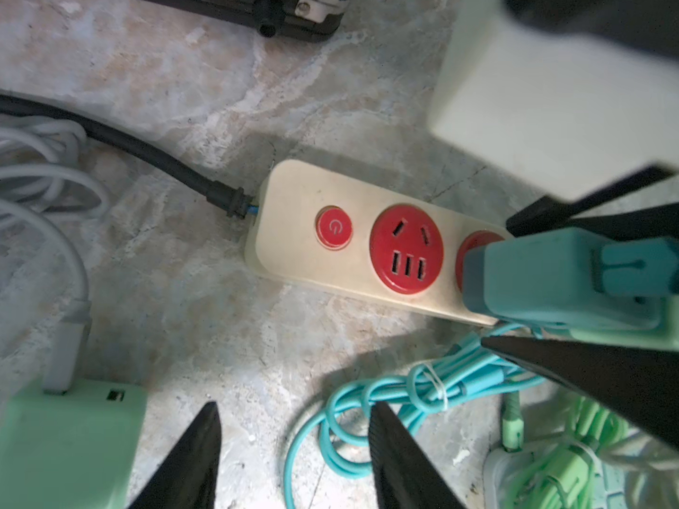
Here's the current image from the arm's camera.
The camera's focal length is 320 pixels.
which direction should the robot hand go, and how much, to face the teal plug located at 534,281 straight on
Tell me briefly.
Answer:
Adjust 3.3 in right and 0.9 in up.
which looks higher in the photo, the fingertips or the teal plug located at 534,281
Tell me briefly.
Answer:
The teal plug located at 534,281 is higher in the photo.
